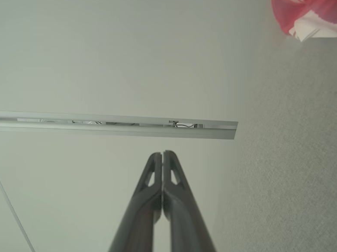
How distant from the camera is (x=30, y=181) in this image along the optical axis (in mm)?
853

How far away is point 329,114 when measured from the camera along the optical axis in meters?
0.19

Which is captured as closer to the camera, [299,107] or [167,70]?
[299,107]

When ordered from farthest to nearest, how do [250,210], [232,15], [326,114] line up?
[232,15]
[250,210]
[326,114]

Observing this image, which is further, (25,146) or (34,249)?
(34,249)

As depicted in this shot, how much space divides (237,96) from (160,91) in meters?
0.25

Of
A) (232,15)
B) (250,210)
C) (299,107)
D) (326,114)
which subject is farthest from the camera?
(232,15)

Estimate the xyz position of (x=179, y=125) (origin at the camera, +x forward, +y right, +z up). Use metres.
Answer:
(0.752, 0.035, 0.000)

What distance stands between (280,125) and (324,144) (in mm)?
80

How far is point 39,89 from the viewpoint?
0.69m

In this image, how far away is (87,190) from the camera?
2.858 feet

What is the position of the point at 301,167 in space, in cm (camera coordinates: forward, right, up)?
(22.3, 13.8, -4.4)

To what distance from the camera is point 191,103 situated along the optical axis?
0.71 meters

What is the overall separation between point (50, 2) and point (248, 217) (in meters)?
0.70

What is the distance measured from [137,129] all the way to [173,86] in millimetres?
199

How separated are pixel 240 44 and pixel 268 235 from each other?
1.740 ft

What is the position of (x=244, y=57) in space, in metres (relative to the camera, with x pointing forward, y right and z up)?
(0.651, 0.223, 0.202)

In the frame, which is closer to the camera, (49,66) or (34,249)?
(49,66)

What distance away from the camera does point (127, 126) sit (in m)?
0.75

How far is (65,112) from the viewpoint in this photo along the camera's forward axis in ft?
2.38

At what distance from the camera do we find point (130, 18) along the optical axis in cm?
60.4

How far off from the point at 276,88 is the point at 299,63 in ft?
0.17

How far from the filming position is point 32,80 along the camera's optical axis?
0.68 metres
